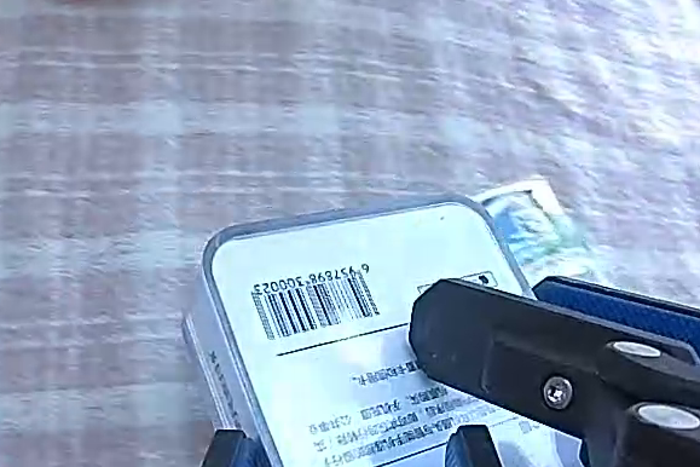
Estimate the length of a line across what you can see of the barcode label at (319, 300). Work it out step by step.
Physical size ≈ 1.9 cm
Endpoints: (257, 314), (370, 289)
Apparent size = √((370 - 257)² + (314 - 289)²) = 116 px
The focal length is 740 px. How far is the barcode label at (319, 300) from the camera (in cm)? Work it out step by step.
Depth = focal length · physical size / apparent size = 740 · 1.9 / 116 = 12.1 cm
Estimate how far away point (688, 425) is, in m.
0.070
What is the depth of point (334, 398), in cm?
11.3
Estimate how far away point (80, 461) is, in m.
0.154
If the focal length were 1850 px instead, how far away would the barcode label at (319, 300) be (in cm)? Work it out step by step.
Depth = focal length · physical size / apparent size = 1850 · 1.9 / 116 = 30.3 cm
